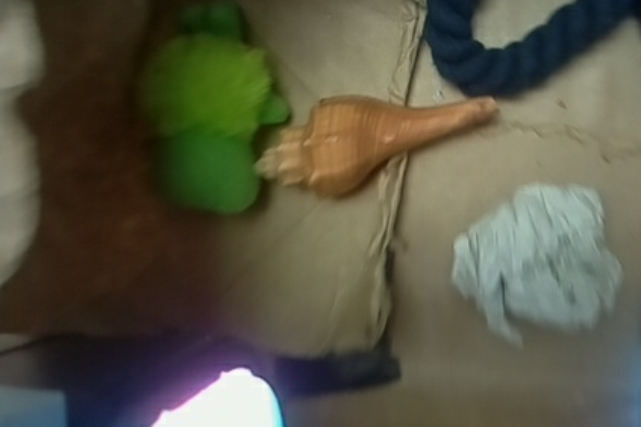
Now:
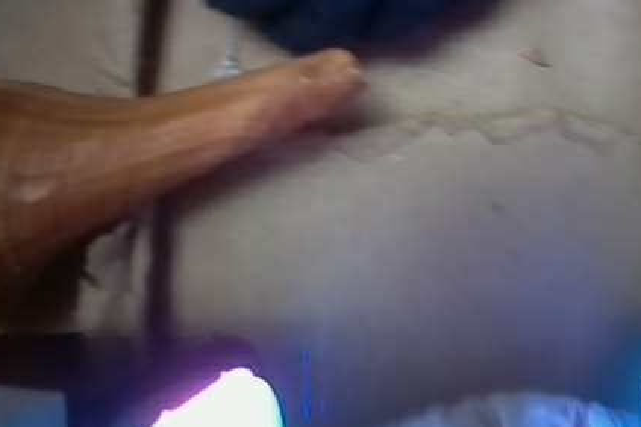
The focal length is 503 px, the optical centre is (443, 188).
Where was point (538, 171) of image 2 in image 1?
[557, 150]
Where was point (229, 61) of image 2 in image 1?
[439, 93]
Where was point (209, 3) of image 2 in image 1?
[442, 76]
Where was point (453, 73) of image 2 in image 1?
[527, 107]
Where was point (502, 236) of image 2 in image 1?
[539, 174]
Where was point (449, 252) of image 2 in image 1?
[517, 178]
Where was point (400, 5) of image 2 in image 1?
[512, 85]
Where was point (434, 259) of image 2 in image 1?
[511, 180]
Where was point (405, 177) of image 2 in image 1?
[503, 147]
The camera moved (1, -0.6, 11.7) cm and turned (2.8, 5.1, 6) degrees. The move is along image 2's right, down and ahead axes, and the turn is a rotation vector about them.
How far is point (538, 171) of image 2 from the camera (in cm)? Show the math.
Match in image 1: (557, 150)
Lens distortion: small
Corrected for the turn = (557, 150) rotated by (-2.8, -5.1, -6) degrees = (507, 166)
Disparity in x = 507 - 538 = -31 px
Pixels from centre = 507 - 443 = 64 px
Depth = (focal length * move right - pixels from centre * move ahead) / disparity = (503 * 1 - 64 * 11.7) / (-31) = (503 - 748.8) / (-31) = -245.8 / (-31) = 7.9 cm
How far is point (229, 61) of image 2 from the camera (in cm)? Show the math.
Match in image 1: (439, 93)
Lens distortion: small
Corrected for the turn = (439, 93) rotated by (-2.8, -5.1, -6) degrees = (386, 121)
Disparity in x = 386 - 229 = 157 px
Pixels from centre = 386 - 443 = -57 px
Depth = (focal length * move right - pixels from centre * move ahead) / disparity = (503 * 1 - (-57) * 11.7) / 157 = (503 - (-666.9)) / 157 = 1169.9 / 157 = 7.5 cm
